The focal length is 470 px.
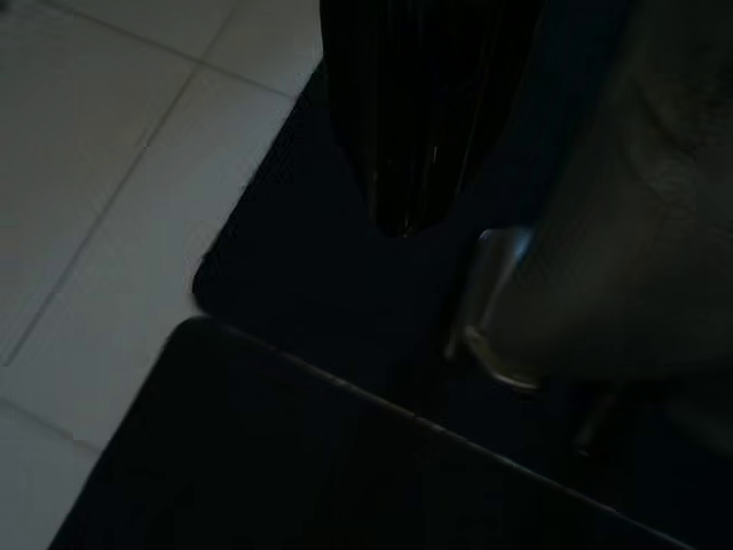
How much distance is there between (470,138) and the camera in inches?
2.97

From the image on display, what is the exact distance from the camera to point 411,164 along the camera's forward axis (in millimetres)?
79
